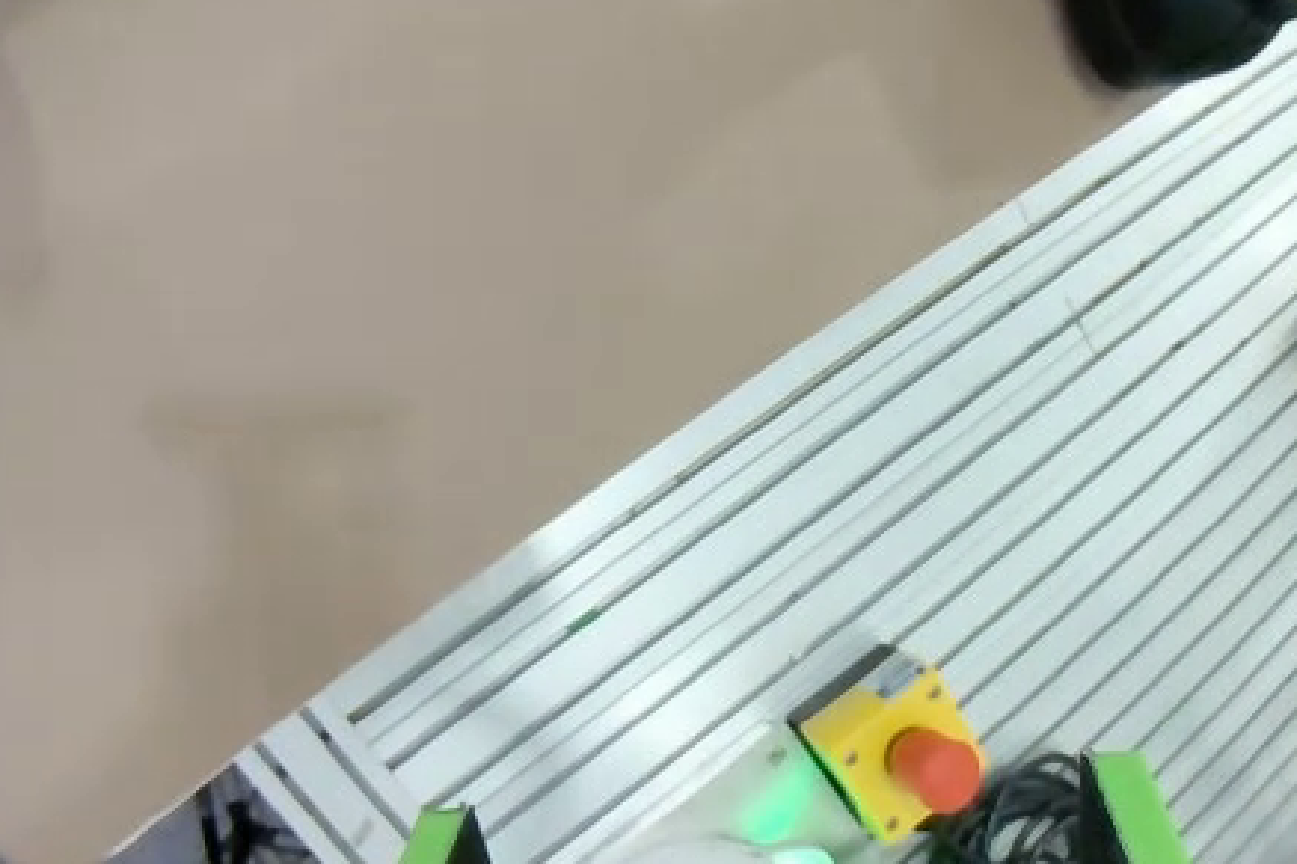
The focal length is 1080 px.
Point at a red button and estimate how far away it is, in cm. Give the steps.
Position in the image: (933, 764)
Opposite edges: (901, 733), (974, 798)
Size in pixels = √((974 − 901)² + (798 − 733)²) = 98 px
Actual size ≈ 5.1 cm
Distance = focal length × actual size ÷ size in pixels = 1080 × 5.1 ÷ 98 = 56.2 cm
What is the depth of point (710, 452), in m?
0.560
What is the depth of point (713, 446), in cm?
56.1
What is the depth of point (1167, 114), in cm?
65.4
